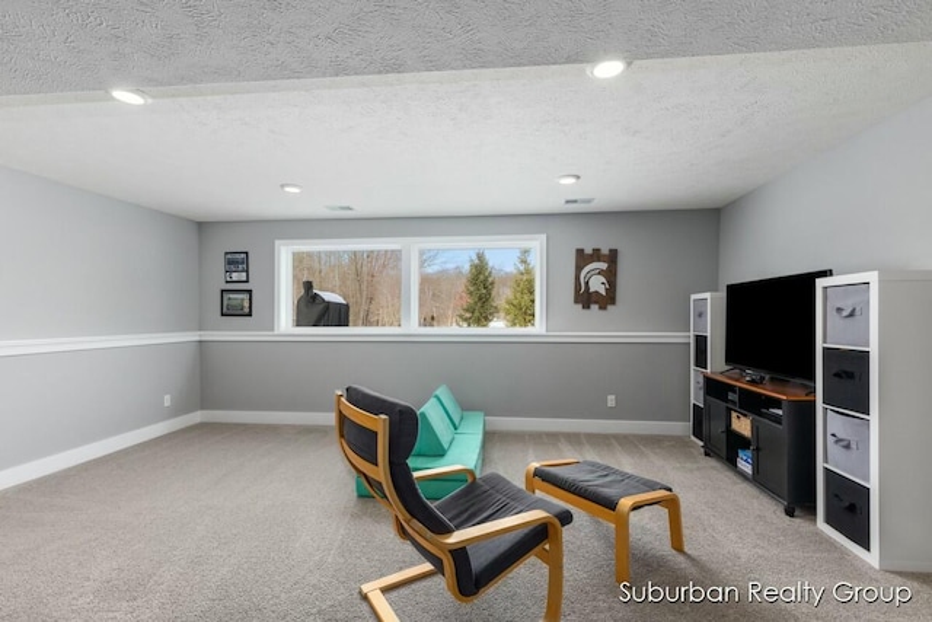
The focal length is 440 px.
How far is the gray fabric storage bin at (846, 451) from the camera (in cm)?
227.0
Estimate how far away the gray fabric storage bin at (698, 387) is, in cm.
411.7
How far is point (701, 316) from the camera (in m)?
4.070
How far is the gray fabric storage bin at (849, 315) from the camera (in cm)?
229.1
